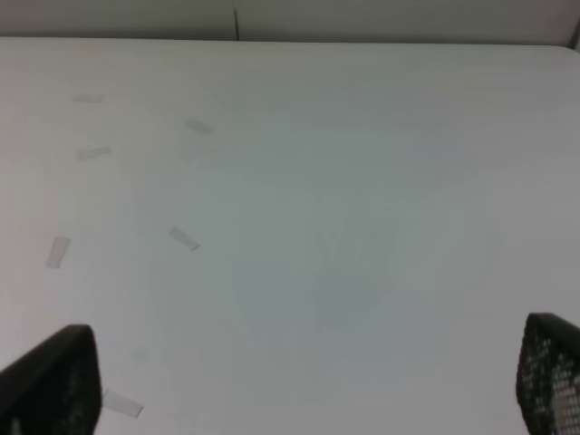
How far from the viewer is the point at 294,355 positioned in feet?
1.30

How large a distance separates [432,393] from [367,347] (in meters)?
0.05

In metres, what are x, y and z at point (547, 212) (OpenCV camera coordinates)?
(0.225, -0.005, 0.491)

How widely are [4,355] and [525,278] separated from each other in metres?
0.42

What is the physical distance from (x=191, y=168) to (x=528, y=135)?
1.105ft

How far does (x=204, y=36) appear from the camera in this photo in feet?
2.23

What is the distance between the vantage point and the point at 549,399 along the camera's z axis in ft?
0.37

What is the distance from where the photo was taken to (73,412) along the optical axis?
0.371 ft

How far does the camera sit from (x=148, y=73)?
2.021 feet

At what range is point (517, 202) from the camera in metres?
0.50

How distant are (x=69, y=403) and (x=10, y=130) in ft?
1.65

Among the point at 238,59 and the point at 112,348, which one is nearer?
the point at 112,348

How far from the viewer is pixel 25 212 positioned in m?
0.48

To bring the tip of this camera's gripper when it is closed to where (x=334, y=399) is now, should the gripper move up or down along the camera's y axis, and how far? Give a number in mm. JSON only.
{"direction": "down", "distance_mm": 93}

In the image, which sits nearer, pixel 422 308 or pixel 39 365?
pixel 39 365

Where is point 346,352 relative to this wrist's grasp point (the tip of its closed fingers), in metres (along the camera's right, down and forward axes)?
(0.037, 0.068, 0.280)

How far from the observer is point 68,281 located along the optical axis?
43.1 centimetres

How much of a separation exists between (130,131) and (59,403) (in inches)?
18.49

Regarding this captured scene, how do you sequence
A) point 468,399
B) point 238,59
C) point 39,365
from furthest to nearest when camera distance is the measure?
1. point 238,59
2. point 468,399
3. point 39,365

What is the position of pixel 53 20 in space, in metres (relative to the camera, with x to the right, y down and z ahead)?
(-0.285, -0.235, 0.664)

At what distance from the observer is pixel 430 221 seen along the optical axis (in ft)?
1.58

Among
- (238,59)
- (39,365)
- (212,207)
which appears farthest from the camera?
(238,59)

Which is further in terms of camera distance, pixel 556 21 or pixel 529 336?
pixel 556 21

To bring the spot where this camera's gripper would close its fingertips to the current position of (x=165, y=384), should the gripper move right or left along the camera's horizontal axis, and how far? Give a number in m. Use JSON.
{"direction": "left", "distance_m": 0.089}

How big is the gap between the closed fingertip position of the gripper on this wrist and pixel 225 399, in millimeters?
275

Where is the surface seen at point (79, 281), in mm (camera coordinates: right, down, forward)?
(-165, 49, 431)

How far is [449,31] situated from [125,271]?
48.1cm
